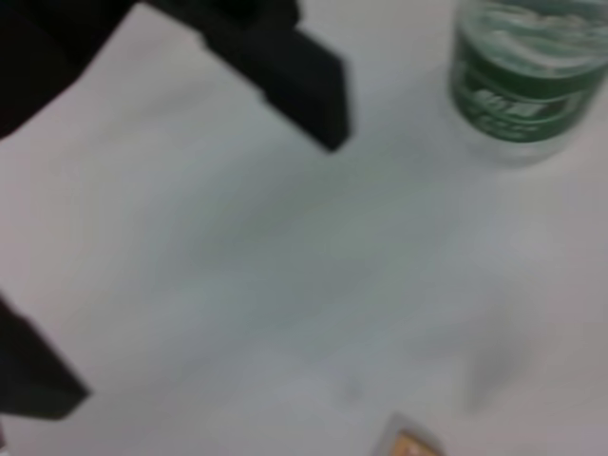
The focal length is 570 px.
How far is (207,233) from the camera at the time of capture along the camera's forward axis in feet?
0.898

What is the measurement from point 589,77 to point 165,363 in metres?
0.209

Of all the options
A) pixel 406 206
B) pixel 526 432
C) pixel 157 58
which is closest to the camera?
pixel 526 432

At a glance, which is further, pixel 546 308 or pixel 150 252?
pixel 150 252

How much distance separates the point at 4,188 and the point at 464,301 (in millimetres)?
236

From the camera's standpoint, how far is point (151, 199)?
0.931 feet

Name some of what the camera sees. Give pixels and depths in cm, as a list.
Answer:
- eraser (410,441): 22.9 cm
- bottle (517,80): 21.3 cm

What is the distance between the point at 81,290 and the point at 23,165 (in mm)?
78

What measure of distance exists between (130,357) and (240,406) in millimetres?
57

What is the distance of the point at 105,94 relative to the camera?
304mm

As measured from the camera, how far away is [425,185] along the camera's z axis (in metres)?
0.261

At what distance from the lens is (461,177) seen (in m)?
0.259

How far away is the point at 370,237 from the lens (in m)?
0.259

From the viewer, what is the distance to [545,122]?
229 millimetres

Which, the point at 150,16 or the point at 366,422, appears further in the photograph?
the point at 150,16

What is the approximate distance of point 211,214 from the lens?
276 mm

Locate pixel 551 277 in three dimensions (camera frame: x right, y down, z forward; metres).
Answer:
(0.100, 0.020, 0.242)

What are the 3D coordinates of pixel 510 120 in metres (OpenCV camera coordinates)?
(0.080, -0.044, 0.233)
